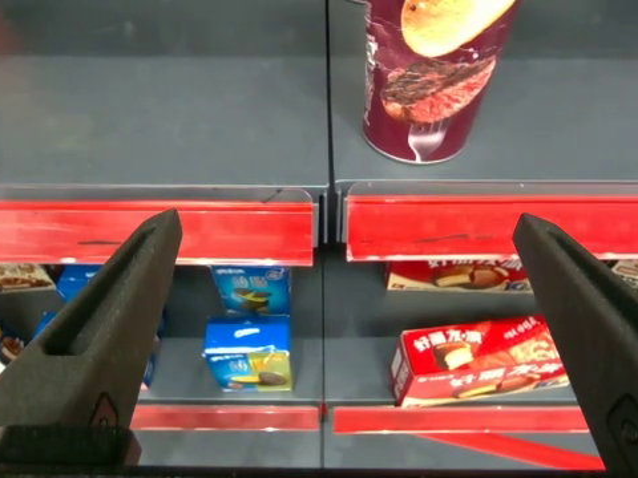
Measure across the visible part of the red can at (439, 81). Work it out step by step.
Actual size ~ 6.1 cm
Endpoints: (366, 80), (487, 82)
Size in the image = sqrt((487 - 366)**2 + (82 - 80)**2) = 121 px
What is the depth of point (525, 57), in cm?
31.7
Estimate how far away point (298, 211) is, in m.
0.240
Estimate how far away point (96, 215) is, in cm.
24.4
